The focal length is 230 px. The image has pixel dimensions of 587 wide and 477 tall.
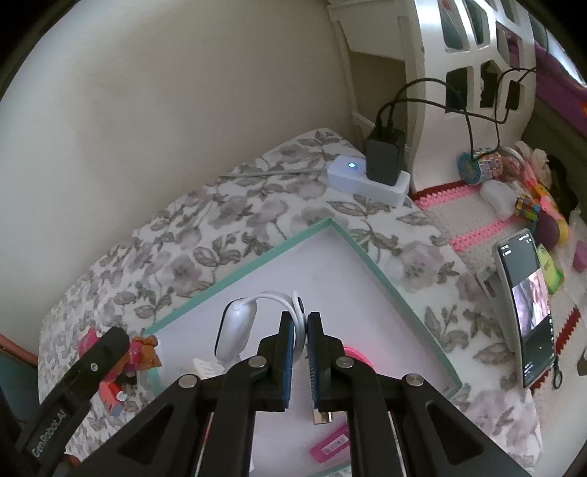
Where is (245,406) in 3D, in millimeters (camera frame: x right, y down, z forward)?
(-15, 43, 54)

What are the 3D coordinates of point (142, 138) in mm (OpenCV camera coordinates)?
(-315, -244, 331)

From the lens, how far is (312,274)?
0.26m

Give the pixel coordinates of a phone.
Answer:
[525, 308]

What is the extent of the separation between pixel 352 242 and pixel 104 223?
0.57m

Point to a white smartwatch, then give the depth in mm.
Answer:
(235, 330), 115 mm

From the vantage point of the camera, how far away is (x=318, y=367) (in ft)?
0.25

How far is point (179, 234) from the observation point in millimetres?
365

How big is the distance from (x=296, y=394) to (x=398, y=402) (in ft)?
0.53

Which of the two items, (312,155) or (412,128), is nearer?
(412,128)

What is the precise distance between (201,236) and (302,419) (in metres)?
0.30

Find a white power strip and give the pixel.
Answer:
(367, 180)

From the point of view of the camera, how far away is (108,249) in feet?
1.49

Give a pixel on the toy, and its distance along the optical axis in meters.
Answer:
[141, 354], 0.124 meters

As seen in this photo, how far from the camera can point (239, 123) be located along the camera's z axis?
0.40 m

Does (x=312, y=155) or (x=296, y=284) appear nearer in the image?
(x=296, y=284)

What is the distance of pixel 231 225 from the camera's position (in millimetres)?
339

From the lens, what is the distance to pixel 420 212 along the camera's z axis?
0.27 m

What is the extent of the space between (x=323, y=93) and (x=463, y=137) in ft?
1.02

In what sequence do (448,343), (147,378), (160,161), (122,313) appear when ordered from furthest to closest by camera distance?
(160,161) > (122,313) > (147,378) > (448,343)

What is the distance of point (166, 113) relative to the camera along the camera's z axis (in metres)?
0.32
